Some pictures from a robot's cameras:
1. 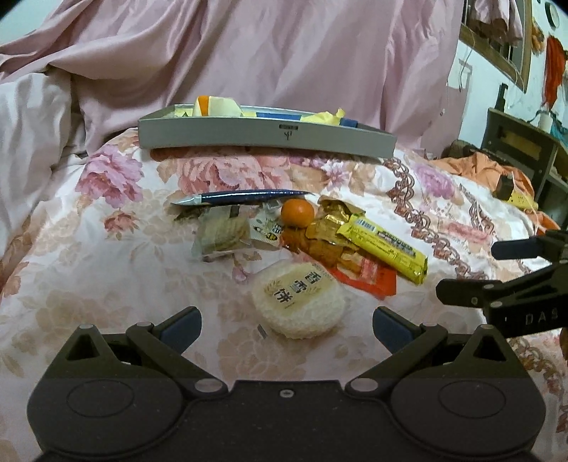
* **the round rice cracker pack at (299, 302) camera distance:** 192 mm
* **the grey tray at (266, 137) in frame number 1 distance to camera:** 296 mm
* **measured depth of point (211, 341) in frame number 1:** 171 mm
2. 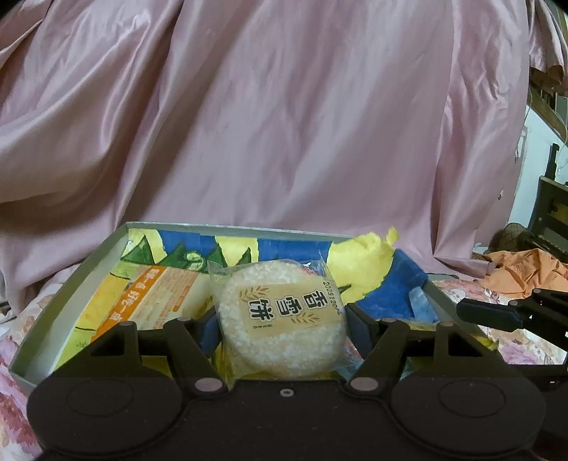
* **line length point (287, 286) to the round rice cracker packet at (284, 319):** 20 mm
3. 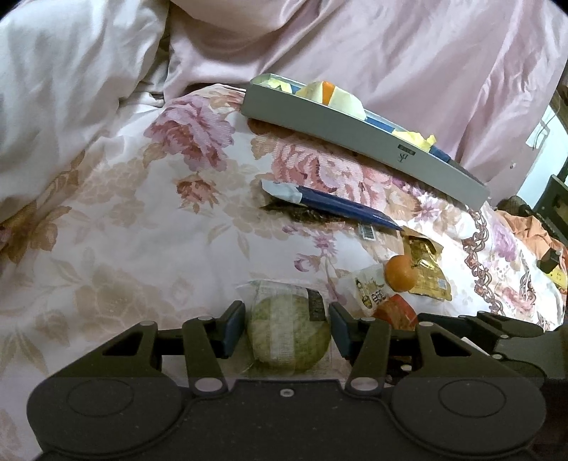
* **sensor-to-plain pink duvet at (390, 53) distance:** 440 mm
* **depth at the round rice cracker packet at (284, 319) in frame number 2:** 125 mm
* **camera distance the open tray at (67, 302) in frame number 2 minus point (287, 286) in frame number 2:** 22 mm
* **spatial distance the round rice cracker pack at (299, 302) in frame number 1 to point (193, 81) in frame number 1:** 553 mm
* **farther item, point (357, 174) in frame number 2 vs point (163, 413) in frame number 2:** point (357, 174) in frame number 2
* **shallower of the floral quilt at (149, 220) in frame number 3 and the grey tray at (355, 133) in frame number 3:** the floral quilt
